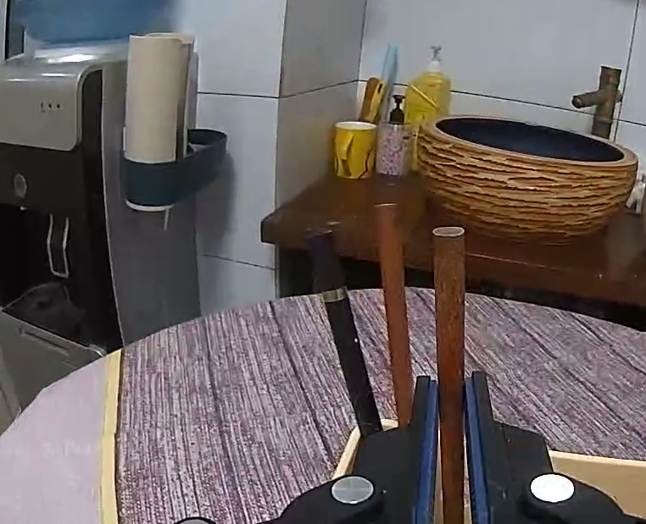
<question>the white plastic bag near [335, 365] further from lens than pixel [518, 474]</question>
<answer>I don't see the white plastic bag anywhere in the frame.</answer>
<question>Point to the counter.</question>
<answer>[246, 399]</answer>
